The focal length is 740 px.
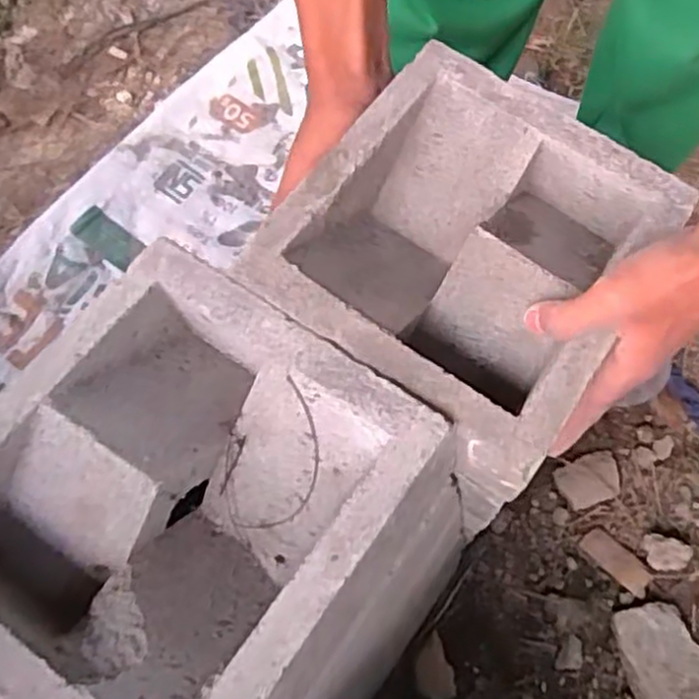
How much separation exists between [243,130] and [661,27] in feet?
2.055

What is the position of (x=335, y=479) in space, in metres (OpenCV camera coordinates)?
(-0.005, 0.064, 0.390)

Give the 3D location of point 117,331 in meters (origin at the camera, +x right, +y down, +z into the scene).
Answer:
(-0.118, -0.012, 0.419)

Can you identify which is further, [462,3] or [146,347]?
[462,3]

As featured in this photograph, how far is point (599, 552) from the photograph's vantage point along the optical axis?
79.0 cm

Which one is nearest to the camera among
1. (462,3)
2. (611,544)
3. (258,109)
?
(462,3)

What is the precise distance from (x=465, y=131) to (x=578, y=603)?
0.535 m

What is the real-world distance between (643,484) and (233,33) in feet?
2.848

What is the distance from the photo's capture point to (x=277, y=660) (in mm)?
341

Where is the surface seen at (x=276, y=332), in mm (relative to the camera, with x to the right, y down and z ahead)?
(-36, -11, 398)

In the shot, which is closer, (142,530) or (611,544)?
(142,530)

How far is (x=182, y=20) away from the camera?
114.2 centimetres

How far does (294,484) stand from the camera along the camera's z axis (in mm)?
403

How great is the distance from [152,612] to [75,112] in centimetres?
89.6

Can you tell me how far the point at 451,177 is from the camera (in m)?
0.458

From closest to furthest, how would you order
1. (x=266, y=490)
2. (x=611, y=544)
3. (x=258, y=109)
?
(x=266, y=490)
(x=611, y=544)
(x=258, y=109)

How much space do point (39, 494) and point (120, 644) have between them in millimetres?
93

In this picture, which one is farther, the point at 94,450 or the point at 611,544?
the point at 611,544

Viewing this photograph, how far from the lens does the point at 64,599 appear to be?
1.392ft

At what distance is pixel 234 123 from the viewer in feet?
3.461

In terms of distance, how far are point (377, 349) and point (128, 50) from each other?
0.924 meters

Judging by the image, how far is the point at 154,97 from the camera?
1093mm

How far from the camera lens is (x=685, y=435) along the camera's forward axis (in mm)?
830
